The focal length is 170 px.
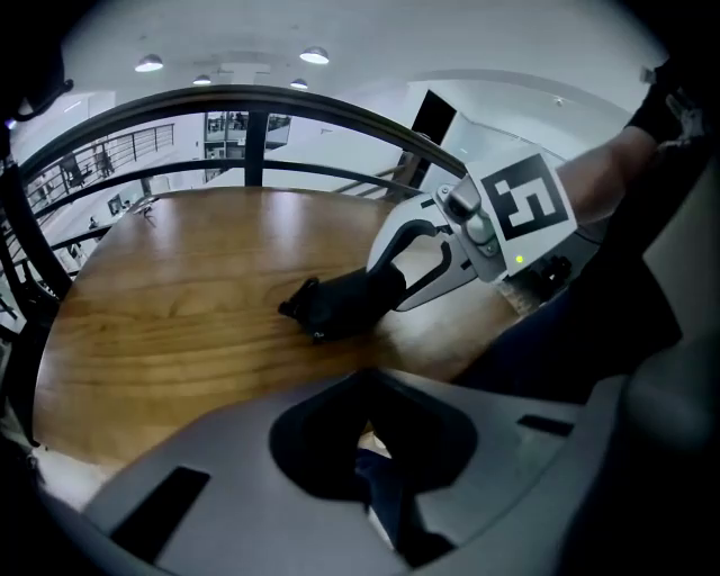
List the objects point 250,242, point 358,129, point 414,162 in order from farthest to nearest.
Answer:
1. point 414,162
2. point 358,129
3. point 250,242

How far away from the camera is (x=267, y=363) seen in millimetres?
149

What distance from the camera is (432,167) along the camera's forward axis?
10.346 ft

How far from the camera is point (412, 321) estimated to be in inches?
9.76

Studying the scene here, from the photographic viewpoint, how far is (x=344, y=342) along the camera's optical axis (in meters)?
0.19

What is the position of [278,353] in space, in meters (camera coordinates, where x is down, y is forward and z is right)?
(0.070, 0.159, -0.086)

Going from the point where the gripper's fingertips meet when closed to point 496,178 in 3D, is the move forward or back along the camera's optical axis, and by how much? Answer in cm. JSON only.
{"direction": "back", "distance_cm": 1.9}

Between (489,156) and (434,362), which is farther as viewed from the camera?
(489,156)

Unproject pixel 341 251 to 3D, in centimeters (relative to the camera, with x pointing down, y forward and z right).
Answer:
(-6.6, 30.9, -3.8)

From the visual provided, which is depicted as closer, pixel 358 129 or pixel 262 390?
pixel 262 390

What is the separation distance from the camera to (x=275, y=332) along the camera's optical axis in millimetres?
173

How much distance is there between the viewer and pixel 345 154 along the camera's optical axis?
1.70 m

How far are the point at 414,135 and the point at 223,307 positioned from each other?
2.624 ft

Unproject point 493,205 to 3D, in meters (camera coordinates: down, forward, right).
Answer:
(-0.060, 0.100, 0.097)

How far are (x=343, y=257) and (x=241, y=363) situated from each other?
0.22m

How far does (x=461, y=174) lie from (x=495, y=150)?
3.22m

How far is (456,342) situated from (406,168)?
2416mm

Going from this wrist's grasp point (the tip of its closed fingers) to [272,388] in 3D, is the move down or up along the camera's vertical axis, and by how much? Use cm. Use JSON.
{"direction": "down", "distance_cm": 4.3}

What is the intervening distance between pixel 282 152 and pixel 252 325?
2061 millimetres

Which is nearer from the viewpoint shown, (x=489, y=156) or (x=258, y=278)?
(x=258, y=278)

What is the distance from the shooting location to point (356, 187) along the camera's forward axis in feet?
6.63

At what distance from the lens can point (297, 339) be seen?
0.580 feet

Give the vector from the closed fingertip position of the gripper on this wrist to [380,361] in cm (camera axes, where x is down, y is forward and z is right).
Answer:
(3.5, 7.9, 1.4)

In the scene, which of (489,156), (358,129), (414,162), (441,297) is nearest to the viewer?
(441,297)

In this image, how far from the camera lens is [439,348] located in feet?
0.75

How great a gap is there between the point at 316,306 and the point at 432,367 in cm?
16.9

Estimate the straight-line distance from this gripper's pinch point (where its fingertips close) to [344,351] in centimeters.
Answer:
8.3
